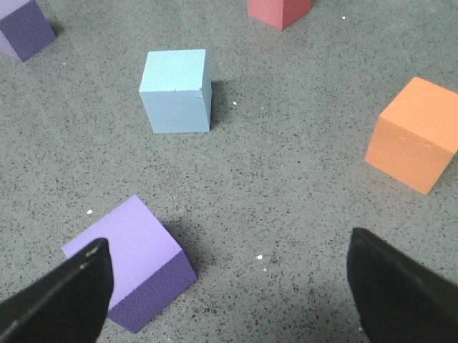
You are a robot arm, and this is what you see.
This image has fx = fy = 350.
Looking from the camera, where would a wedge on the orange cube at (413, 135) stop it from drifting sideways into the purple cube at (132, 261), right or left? Left
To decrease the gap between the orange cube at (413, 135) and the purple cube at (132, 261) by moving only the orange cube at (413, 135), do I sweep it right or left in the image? Left
